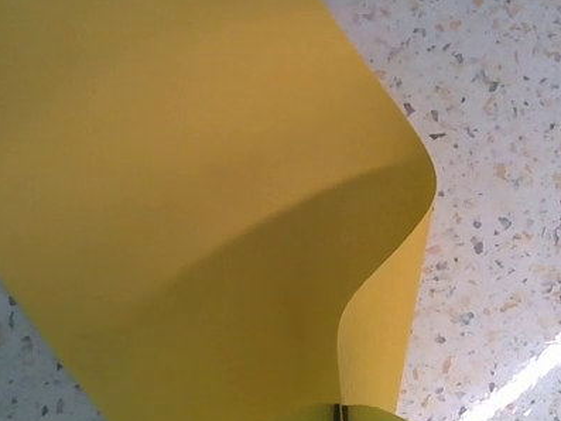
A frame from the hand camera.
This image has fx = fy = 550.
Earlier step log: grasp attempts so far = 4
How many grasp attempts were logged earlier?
4 attempts
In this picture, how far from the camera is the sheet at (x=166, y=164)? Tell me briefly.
Depth: 13.4 cm.
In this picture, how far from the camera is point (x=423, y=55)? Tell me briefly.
That's 14.1 cm.
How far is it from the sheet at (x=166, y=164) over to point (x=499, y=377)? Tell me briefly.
About 9.9 cm apart.
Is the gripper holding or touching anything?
It looks to be at the curled edge of the yellow sheet, but I can't tell if it has a firm grip.
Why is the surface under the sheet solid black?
It isn't black; it's a pale surface with grey and tan speckles.
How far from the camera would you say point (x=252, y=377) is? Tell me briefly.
About 13.0 cm from the camera.
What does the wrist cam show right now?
A plain yellow sheet with one side curling up lies on a pale speckled surface, with the tip of the gripper at the bottom edge.
